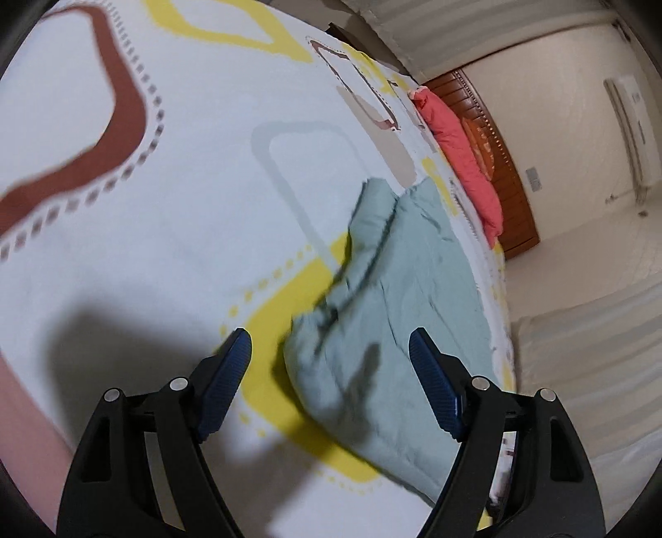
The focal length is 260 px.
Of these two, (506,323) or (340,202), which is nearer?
(340,202)

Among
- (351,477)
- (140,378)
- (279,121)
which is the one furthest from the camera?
(279,121)

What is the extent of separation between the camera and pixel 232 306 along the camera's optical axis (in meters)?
0.115

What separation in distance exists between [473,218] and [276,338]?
1074 mm

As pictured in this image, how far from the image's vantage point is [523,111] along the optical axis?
3.640 feet

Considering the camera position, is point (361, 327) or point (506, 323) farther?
point (506, 323)

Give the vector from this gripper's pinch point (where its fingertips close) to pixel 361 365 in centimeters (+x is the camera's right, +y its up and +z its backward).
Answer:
(1.6, -1.9, -0.4)

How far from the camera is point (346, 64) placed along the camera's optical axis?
0.427 meters

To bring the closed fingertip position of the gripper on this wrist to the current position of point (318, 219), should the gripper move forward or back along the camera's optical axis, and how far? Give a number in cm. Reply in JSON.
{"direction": "forward", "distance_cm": 5.1}

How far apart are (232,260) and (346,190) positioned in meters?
0.137

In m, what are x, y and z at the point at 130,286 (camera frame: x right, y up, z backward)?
(-0.083, -0.008, -0.081)

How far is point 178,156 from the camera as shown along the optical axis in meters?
0.109

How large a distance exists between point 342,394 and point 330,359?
2.1cm

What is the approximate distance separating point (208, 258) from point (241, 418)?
78mm

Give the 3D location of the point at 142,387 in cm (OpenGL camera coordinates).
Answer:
(-7.5, -4.7, -7.2)

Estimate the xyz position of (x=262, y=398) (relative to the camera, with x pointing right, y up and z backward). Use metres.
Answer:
(-0.034, -0.064, -0.111)

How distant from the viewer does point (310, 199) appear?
0.596 feet

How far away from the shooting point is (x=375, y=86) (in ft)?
1.694

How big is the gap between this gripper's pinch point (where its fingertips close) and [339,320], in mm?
11

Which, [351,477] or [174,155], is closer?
[174,155]

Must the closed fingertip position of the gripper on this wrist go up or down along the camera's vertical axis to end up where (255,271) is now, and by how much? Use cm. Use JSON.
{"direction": "up", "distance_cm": 3.3}

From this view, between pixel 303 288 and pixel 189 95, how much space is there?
0.150 metres

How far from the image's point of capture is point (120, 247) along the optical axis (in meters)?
0.080

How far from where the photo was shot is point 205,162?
0.400 ft

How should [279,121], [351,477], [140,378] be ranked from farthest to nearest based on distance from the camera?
[279,121] → [351,477] → [140,378]

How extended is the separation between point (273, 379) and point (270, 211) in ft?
0.315

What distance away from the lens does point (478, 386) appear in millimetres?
67
